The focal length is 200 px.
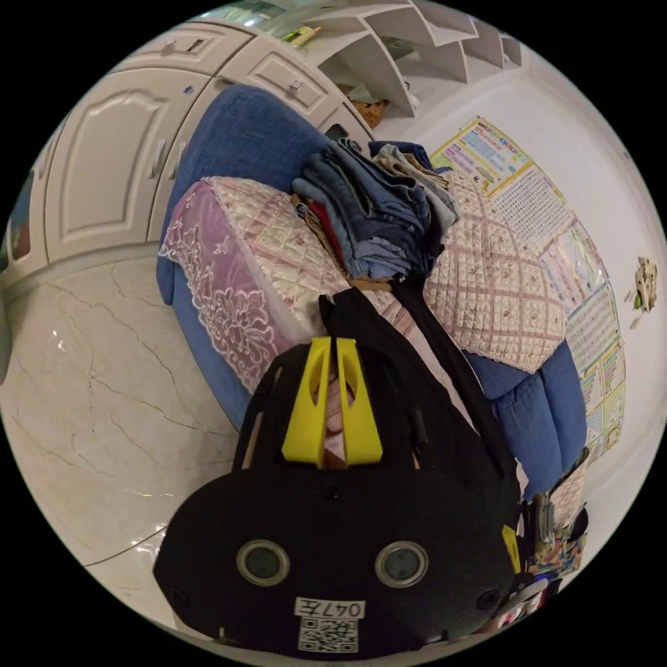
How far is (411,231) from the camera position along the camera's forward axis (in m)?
0.520

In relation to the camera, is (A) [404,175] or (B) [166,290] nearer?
(A) [404,175]

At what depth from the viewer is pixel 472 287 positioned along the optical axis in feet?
2.777

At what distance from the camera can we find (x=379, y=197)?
39.8 centimetres

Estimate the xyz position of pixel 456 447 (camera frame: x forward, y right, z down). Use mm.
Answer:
(398, 302, 274)

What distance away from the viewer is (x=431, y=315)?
85.2 centimetres

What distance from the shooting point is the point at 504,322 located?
0.807 m

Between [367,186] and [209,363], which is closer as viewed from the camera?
[367,186]

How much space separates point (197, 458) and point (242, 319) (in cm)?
74.7

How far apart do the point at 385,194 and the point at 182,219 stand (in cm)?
56.1

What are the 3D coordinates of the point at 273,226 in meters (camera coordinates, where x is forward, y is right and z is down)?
(0.412, -0.155, -0.275)

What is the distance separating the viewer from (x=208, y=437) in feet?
2.261

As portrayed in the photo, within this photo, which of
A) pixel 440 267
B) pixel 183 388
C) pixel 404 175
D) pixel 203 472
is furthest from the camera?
pixel 440 267

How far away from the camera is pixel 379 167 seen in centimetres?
39.7

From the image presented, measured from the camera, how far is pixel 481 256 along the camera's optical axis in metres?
0.827

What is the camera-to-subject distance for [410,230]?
51.6 cm

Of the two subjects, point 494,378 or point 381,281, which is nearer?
point 381,281

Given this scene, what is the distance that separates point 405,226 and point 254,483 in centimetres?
62.7

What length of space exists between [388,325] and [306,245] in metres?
0.289

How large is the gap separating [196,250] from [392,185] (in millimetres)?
503

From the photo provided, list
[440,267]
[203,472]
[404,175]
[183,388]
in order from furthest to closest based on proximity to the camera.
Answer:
[440,267]
[183,388]
[203,472]
[404,175]

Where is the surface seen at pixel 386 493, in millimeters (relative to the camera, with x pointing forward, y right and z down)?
(46, 14, 45)

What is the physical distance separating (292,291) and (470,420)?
754 millimetres
